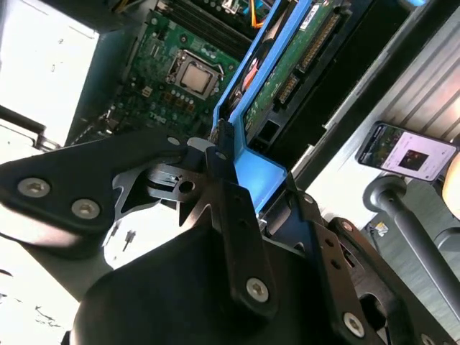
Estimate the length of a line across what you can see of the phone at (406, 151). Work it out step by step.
True span ≈ 7.7 cm
Endpoints: (400, 173), (413, 132)
Span in the image = sqrt((413 - 400)^2 + (173 - 132)^2) = 43 px
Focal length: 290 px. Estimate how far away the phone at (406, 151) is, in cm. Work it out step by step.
Distance from the camera = focal length * true span / span in the image = 290 * 7.7 / 43 = 51.9 cm
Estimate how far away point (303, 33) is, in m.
0.124
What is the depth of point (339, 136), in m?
0.291
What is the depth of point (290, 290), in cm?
7.6
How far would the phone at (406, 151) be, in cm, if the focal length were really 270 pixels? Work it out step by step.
Distance from the camera = focal length * true span / span in the image = 270 * 7.7 / 43 = 48.3 cm
